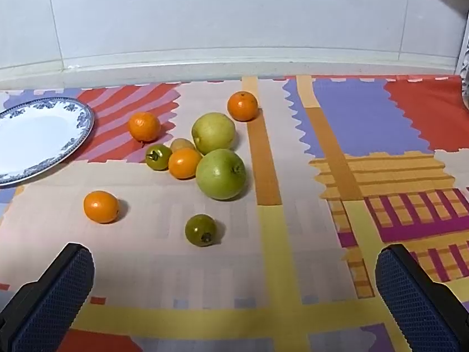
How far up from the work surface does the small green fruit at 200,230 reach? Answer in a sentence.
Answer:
In this pose, the height of the small green fruit at 200,230 is 2.2 cm.
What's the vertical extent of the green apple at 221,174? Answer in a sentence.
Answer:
In this pose, the height of the green apple at 221,174 is 4.4 cm.
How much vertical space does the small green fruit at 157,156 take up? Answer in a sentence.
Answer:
The small green fruit at 157,156 stands 2.3 cm high.
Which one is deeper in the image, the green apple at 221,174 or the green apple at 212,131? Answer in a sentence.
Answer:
Comparing how far the green apple at 212,131 and the green apple at 221,174 are from the camera, the farther is the green apple at 212,131.
